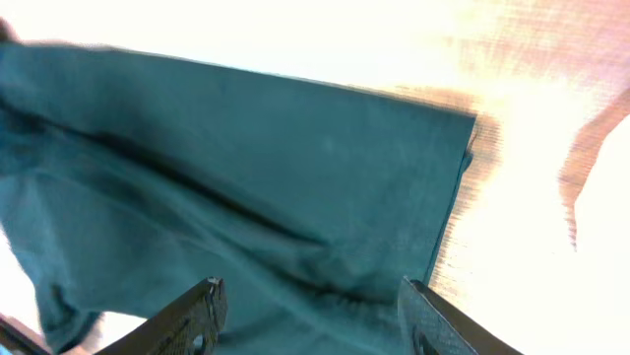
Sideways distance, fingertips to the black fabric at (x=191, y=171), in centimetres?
11.1 centimetres to the left, roughly.
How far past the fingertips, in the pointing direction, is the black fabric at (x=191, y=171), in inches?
7.6 inches in the pointing direction.
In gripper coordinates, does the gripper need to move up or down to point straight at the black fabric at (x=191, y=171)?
Move down.
